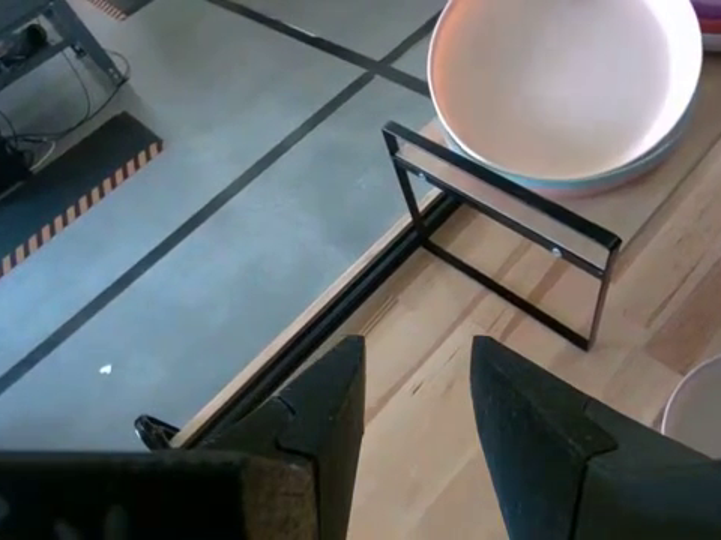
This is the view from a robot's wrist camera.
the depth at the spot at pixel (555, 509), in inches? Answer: 2.6 in.
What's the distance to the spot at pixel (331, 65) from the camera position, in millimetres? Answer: 2342 mm.
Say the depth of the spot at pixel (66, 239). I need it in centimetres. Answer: 213.2 cm.
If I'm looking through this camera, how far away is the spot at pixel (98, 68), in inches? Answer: 108.6 in.
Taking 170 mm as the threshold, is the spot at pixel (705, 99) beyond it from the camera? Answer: Yep.
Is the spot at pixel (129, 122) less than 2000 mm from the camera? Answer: Nope.
